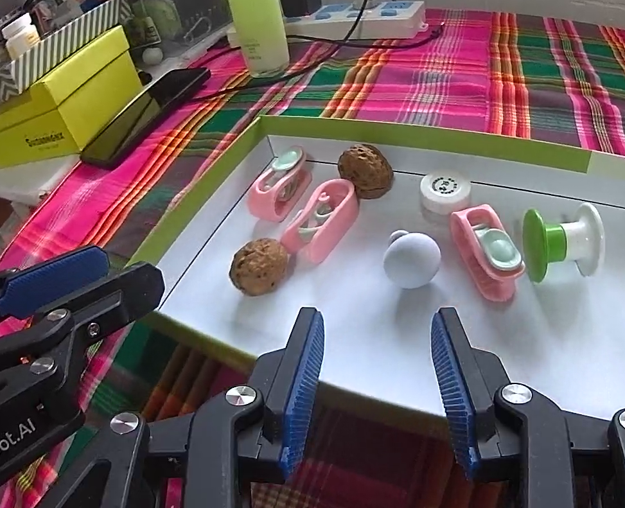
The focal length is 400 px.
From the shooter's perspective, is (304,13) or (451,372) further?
(304,13)

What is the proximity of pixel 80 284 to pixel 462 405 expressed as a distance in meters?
0.159

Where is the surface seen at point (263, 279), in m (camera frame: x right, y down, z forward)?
(-0.022, 0.012, 0.180)

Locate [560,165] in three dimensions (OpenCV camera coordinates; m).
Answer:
(0.129, -0.045, 0.174)

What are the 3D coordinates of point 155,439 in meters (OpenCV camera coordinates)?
(-0.035, 0.040, 0.075)

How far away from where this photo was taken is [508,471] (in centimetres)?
6.4

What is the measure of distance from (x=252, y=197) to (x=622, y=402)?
0.209m

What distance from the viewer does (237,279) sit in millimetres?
183

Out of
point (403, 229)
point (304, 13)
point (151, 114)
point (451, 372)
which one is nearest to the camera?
point (451, 372)

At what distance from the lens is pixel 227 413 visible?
3.07 inches

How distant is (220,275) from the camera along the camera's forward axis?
21.3 cm

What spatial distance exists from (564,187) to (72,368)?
232mm

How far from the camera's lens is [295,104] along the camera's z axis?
318 millimetres

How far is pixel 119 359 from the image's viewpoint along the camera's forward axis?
195 mm

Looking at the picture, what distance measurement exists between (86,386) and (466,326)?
200 mm

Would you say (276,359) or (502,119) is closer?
(276,359)

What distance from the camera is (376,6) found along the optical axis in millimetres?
402

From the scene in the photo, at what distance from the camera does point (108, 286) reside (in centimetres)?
12.5

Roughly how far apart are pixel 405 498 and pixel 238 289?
11.9cm

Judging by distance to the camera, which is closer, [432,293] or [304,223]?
[432,293]

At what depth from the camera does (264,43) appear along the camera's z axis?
351 mm

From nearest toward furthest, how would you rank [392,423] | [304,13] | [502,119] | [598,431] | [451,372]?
[598,431]
[451,372]
[392,423]
[502,119]
[304,13]

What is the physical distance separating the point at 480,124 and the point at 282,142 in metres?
0.138
